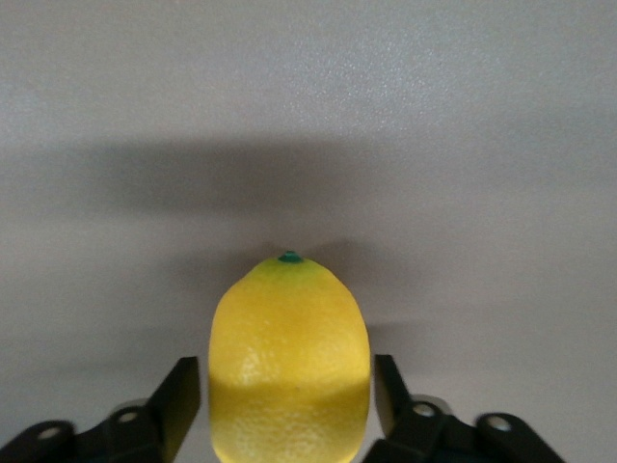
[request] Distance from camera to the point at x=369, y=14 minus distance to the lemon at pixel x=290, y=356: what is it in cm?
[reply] 2.6
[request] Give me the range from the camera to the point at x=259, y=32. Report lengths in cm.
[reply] 13.7
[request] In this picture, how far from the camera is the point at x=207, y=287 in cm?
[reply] 16.5
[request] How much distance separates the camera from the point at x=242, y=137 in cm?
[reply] 14.7
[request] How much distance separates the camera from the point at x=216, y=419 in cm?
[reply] 12.2
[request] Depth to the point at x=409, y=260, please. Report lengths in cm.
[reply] 16.3
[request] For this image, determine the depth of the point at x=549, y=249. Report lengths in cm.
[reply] 16.2
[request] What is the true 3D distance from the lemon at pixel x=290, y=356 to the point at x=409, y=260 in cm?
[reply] 7.6
